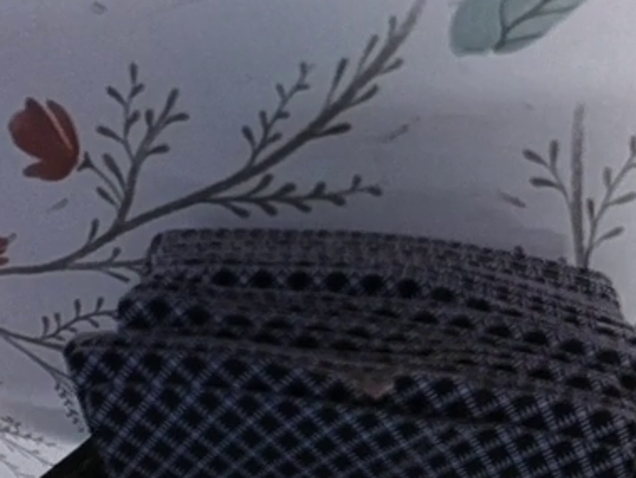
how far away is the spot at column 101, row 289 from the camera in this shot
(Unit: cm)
8.4 cm

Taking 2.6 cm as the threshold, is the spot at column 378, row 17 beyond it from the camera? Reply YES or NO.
YES

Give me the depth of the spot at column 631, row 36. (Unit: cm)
5.6 cm

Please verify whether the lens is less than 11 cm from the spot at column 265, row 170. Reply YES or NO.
YES

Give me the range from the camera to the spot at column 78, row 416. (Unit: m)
0.103 m

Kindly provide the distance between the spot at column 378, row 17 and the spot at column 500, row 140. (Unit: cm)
2.1 cm

